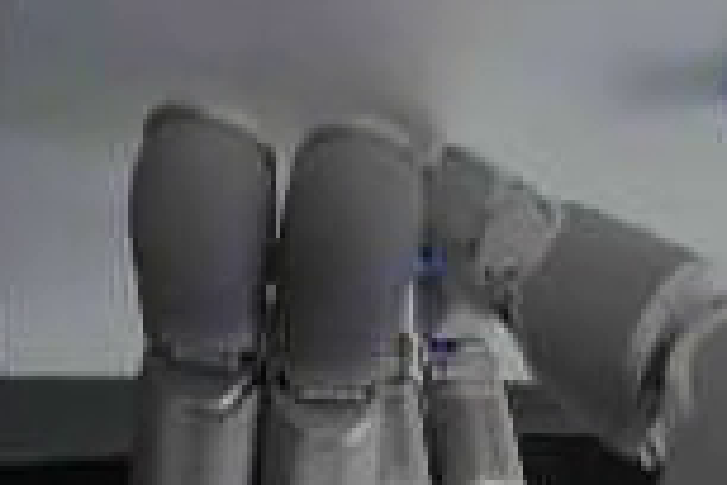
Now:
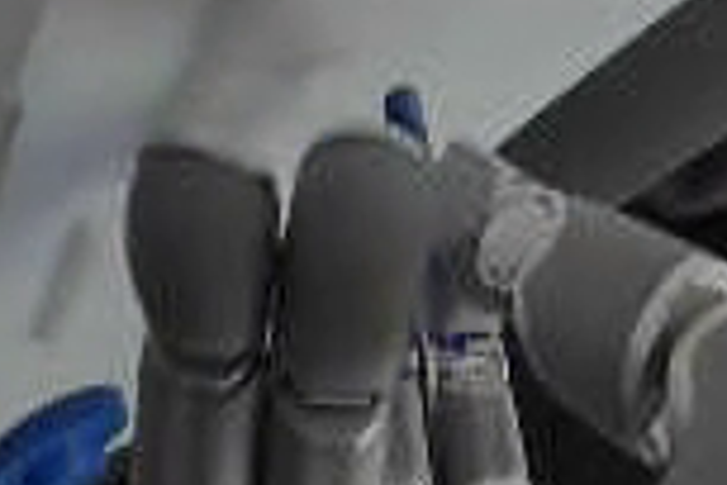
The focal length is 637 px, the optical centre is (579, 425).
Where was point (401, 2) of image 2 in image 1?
out of view
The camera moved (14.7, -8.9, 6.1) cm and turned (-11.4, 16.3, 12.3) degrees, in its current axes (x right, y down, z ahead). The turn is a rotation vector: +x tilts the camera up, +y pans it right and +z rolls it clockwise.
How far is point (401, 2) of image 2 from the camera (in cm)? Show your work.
In image 1: out of view, so can't triangulate
Depth by eye: about 11.6 cm
